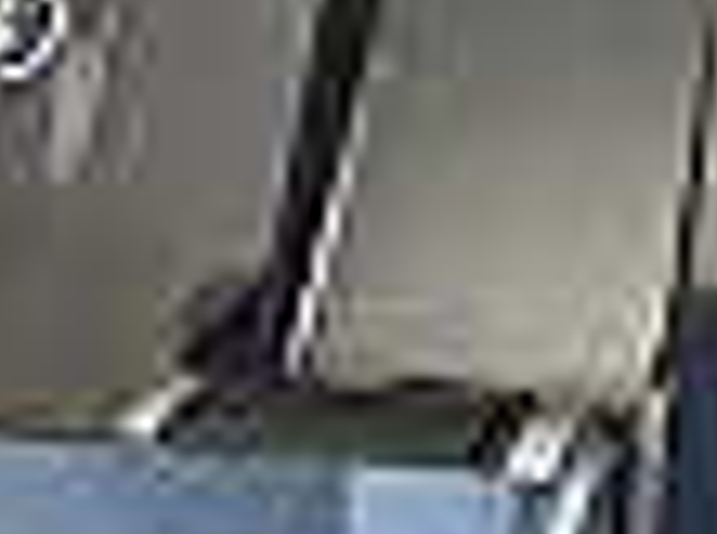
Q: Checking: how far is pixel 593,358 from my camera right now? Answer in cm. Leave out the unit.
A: 47.3
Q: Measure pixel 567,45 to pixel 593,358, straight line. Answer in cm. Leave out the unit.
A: 15.9
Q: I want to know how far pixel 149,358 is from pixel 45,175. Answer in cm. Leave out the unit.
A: 12.7
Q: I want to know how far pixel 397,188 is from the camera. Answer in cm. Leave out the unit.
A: 56.1
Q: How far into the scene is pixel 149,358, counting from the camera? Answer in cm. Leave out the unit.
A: 55.6
